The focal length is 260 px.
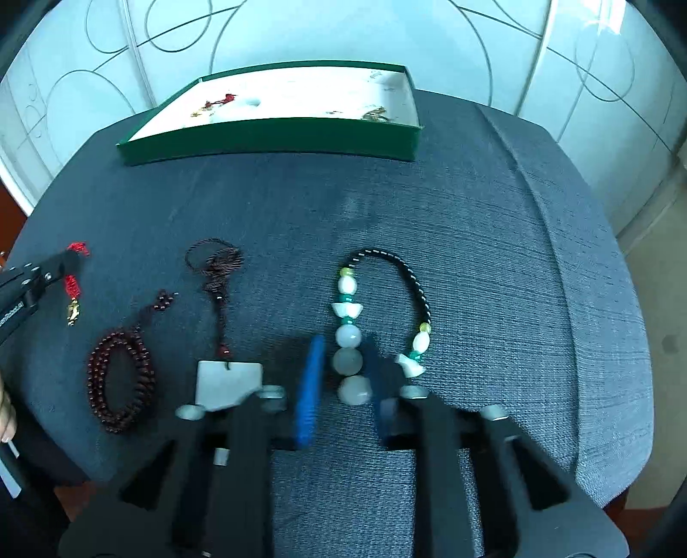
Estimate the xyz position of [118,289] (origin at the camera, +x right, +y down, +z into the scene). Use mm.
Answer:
(-162, 9, 139)

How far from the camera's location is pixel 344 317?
0.437 feet

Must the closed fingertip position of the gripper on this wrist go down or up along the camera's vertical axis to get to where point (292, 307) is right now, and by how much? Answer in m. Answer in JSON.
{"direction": "up", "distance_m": 0.020}

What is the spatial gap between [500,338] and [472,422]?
0.273 ft

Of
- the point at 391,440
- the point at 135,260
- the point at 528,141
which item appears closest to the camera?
the point at 391,440

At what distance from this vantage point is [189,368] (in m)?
0.12

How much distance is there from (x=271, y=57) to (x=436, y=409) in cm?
48.7

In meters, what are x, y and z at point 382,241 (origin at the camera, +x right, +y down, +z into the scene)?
(0.024, -0.022, 0.161)

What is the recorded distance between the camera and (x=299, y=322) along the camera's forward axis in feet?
0.44

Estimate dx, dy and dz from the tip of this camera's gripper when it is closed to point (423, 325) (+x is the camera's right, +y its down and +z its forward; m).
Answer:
(0.040, -0.012, 0.001)

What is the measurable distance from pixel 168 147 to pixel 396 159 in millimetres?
227

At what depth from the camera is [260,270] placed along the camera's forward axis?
14.9cm

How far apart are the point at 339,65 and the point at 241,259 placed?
0.33 metres

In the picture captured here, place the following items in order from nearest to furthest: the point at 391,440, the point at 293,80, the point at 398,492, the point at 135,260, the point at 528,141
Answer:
the point at 391,440 < the point at 398,492 < the point at 135,260 < the point at 528,141 < the point at 293,80

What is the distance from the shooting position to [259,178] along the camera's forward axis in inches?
7.55

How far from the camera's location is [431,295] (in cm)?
14.2

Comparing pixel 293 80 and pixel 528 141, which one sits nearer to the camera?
pixel 528 141

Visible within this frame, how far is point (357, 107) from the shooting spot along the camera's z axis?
25.7 centimetres

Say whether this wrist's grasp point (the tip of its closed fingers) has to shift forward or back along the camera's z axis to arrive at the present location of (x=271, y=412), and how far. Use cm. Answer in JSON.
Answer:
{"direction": "back", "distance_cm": 5.9}

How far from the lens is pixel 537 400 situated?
0.359 ft

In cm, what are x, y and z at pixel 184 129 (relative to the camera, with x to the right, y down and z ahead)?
(-14.7, -13.8, 18.5)

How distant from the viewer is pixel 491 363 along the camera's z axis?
0.401 feet

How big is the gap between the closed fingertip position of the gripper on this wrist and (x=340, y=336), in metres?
0.009

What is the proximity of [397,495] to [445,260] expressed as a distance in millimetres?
135

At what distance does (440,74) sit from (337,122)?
0.961ft

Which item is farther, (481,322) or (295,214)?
(295,214)

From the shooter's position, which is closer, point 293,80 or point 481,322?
point 481,322
